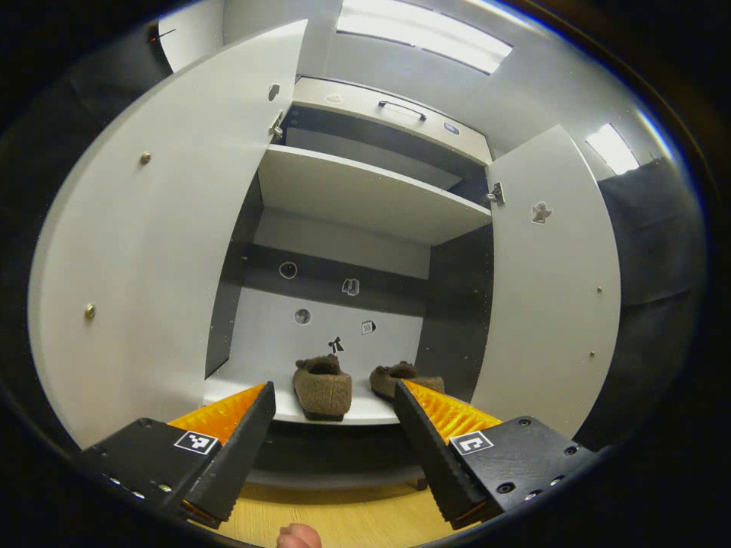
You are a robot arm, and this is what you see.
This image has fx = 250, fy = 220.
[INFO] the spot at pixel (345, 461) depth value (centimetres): 40.7
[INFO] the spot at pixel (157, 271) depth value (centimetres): 12.4
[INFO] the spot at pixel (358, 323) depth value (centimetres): 56.4
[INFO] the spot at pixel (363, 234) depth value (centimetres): 59.4
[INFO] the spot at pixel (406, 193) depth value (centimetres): 41.8
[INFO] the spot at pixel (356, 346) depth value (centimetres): 55.2
